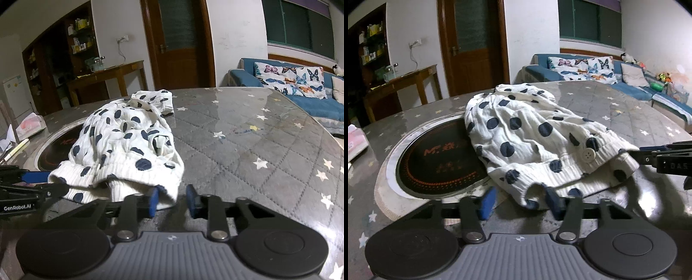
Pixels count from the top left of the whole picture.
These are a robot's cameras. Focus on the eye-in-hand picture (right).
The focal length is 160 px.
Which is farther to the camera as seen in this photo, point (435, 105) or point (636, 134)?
point (435, 105)

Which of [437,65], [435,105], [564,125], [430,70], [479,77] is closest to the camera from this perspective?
[564,125]

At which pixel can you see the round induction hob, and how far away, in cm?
(434, 159), 24.2 cm

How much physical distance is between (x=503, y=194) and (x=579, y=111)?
0.908 ft

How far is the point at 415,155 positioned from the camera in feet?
0.83

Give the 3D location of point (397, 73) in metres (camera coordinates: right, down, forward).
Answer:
(-1.492, -0.939, 1.307)

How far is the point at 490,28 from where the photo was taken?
1.73 meters

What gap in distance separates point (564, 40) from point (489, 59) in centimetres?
135.7

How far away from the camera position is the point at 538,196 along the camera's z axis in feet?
0.52

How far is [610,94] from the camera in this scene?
47.0 centimetres

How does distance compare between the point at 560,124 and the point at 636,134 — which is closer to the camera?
the point at 560,124

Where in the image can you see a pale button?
(588, 154)

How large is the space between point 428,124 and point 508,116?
251 mm

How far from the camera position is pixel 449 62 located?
172.9 centimetres

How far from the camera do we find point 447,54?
1635 mm

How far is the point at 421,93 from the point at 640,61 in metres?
3.75

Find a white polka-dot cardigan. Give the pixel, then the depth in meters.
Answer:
[531, 138], 0.217 meters

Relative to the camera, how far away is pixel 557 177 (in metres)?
0.17

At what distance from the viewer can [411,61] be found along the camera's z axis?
4.897ft

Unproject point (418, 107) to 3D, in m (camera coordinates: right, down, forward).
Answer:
(-0.378, -0.163, 0.483)
